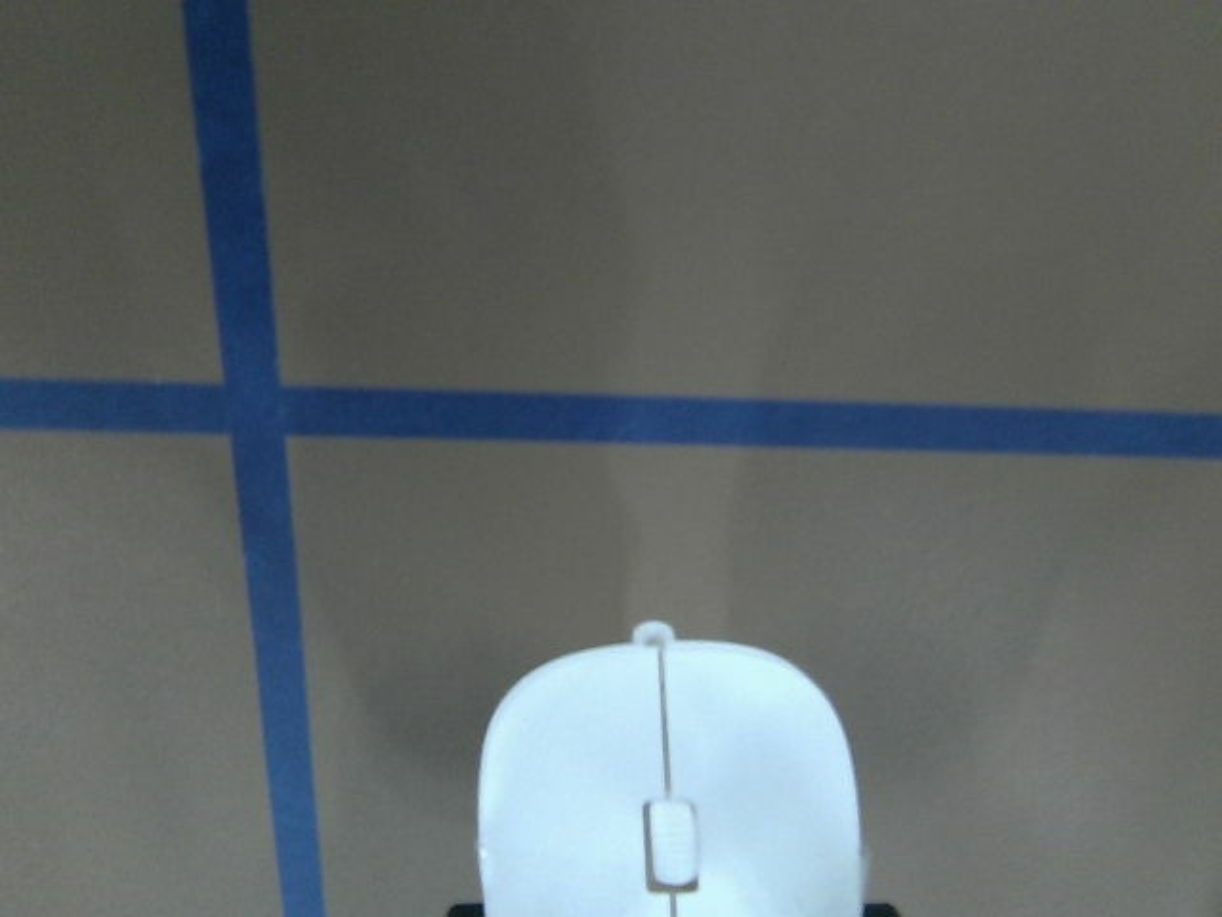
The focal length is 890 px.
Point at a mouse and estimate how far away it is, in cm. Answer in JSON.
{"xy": [669, 774], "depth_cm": 14.5}
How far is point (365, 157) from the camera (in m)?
0.17
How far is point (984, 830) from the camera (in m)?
0.23
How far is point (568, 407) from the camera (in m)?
0.18
